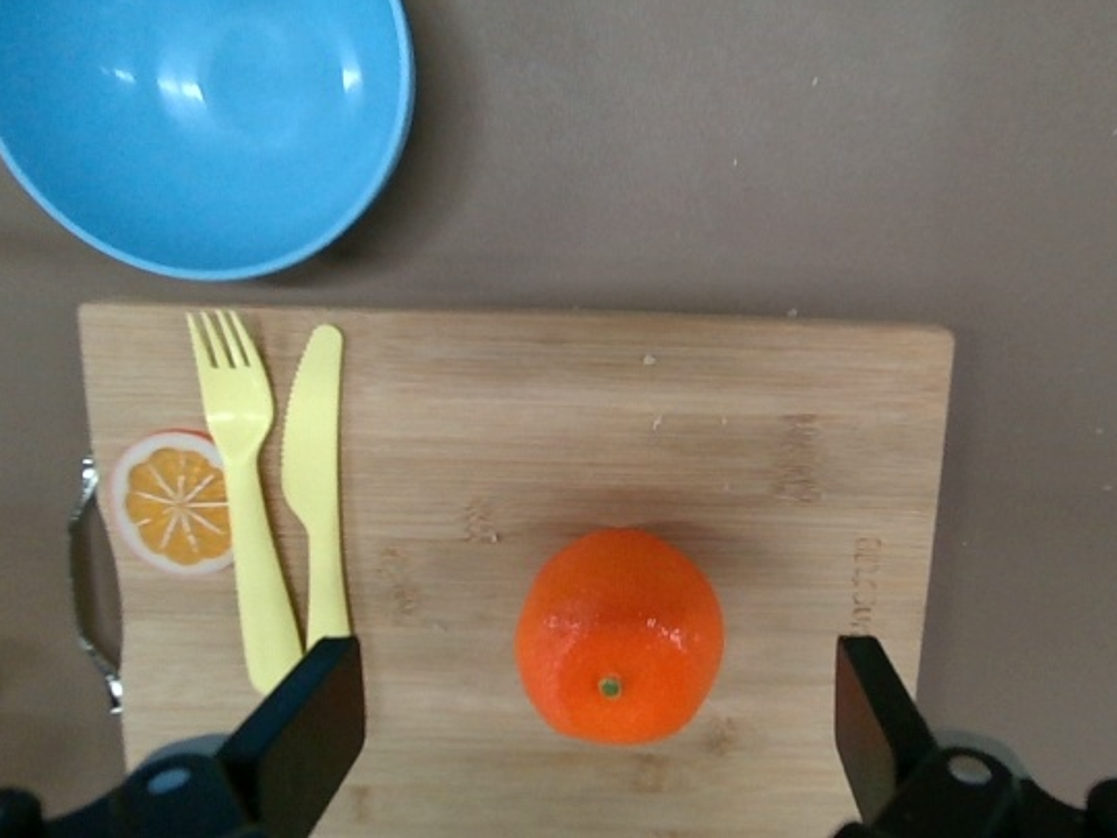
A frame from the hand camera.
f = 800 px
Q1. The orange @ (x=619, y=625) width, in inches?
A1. 2.9 inches

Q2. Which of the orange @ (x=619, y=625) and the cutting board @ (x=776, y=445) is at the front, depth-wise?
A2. the orange

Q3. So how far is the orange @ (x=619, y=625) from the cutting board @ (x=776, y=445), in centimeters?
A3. 9.1 centimeters

